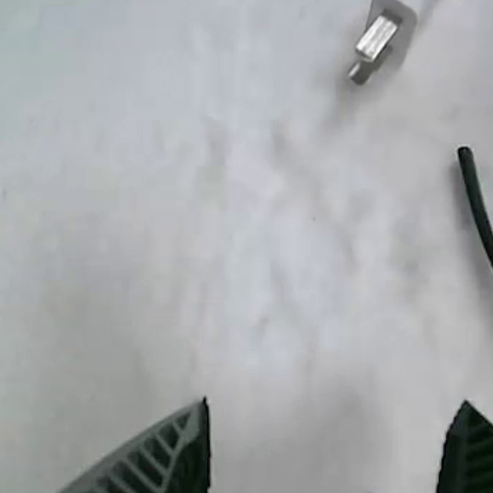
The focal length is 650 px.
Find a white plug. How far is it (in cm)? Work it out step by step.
Location: (400, 3)
Edges: (372, 0), (416, 27)
Span in the image = √((416 − 372)² + (27 − 0)²) = 52 px
Real span ≈ 1.2 cm
Depth = focal length × real span ÷ span in the image = 650 × 1.2 ÷ 52 = 15.0 cm
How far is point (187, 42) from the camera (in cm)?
18.8
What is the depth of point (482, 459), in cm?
11.3
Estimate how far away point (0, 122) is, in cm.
20.1
